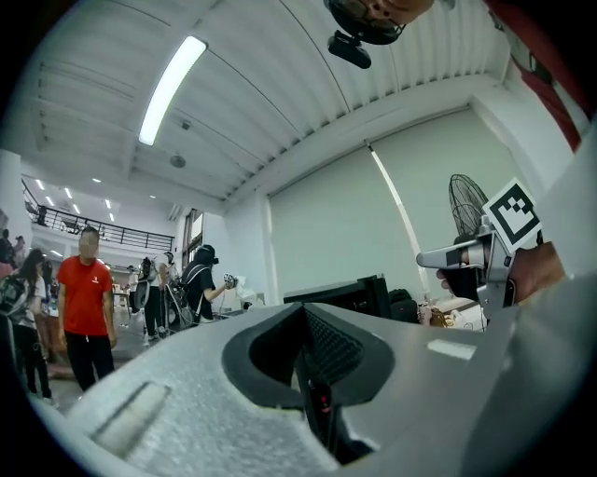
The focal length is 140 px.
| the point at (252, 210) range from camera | 224.5 centimetres |
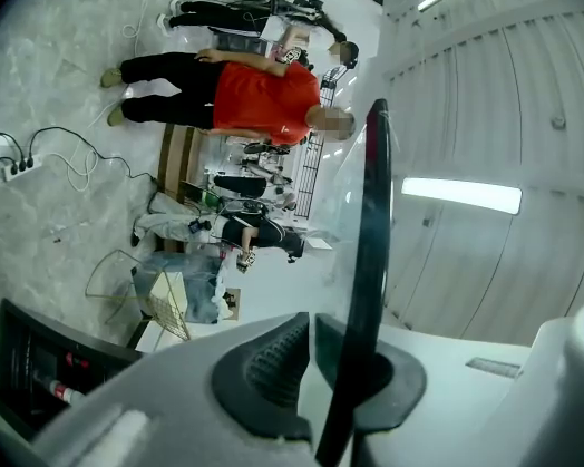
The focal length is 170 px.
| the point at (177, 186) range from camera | 184.0 centimetres |
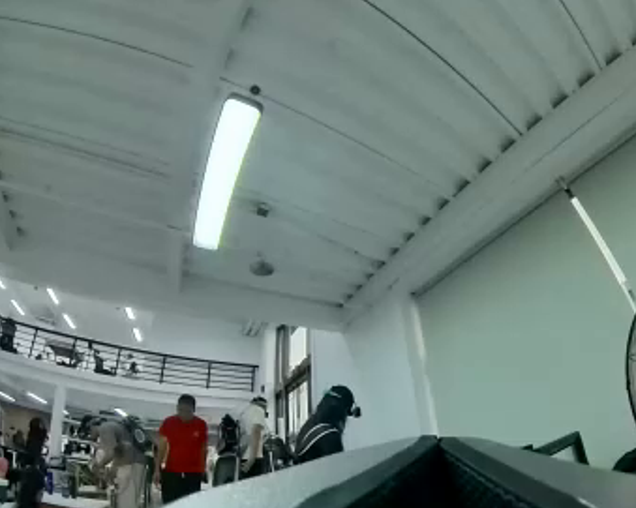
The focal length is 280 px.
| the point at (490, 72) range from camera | 134.5 centimetres |
